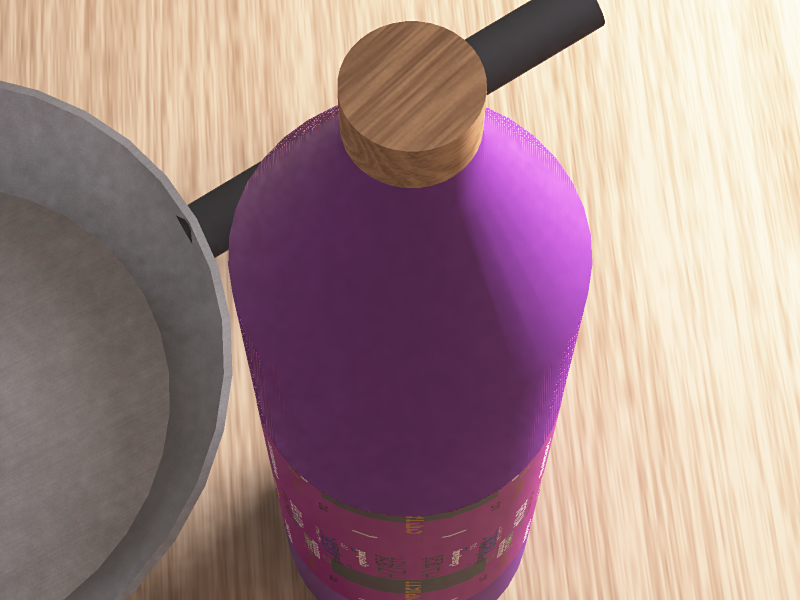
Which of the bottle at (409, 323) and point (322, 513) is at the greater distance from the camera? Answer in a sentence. Point (322, 513) is deeper.
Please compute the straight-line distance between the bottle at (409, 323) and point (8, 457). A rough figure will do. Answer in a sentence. I get 298 mm.
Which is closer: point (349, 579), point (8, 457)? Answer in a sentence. It looks like point (349, 579) is nearer.
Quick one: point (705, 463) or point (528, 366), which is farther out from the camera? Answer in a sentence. The farther one is point (705, 463).
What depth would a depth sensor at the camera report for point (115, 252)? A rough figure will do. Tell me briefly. Approximately 670 mm.
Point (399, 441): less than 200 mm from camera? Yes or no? no
